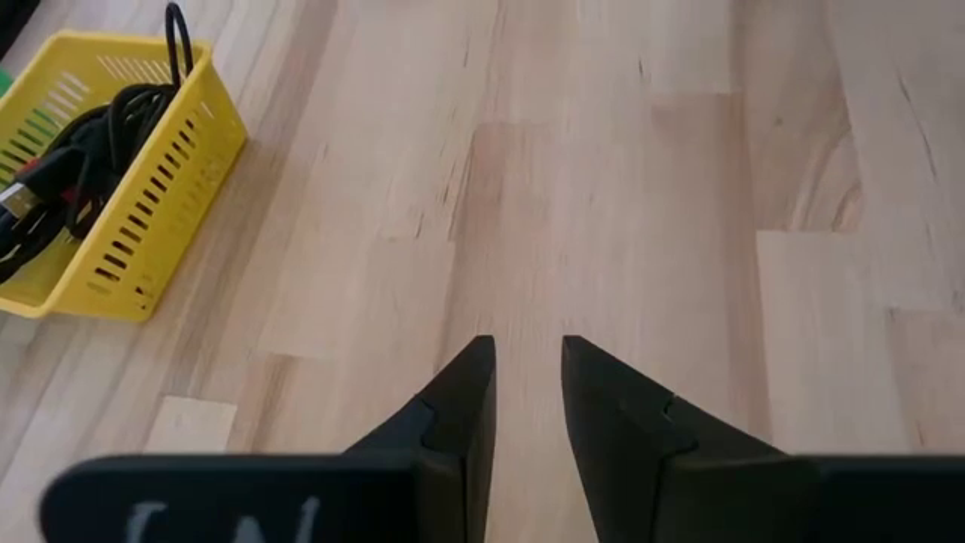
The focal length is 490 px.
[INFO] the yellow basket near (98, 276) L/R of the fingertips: left
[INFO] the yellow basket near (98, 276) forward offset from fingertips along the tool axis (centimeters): 10.7
